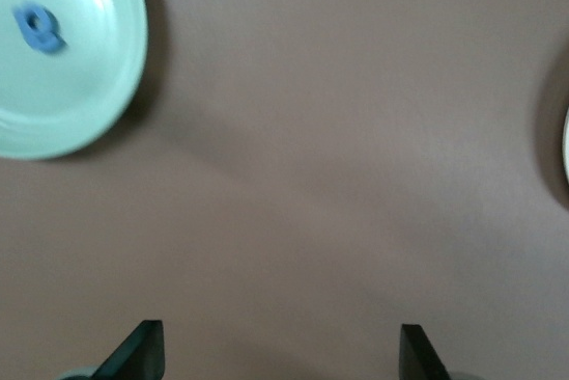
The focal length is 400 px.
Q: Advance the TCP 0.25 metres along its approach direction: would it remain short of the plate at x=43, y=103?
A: No.
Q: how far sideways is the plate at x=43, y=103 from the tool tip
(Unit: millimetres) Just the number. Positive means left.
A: 196
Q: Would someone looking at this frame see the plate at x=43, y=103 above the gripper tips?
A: Yes.
